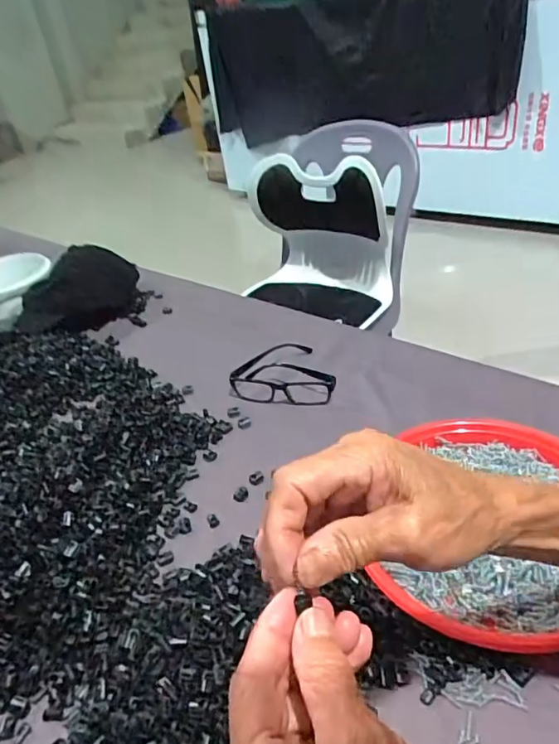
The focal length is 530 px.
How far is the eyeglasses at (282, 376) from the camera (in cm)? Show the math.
Endpoints: (229, 374), (336, 381)
Real size ≈ 14.3 cm
Size in pixels = √((336 − 229)² + (381 − 374)²) = 107 px
Depth = focal length × real size / size in pixels = 530 × 14.3 / 107 = 70.8 cm
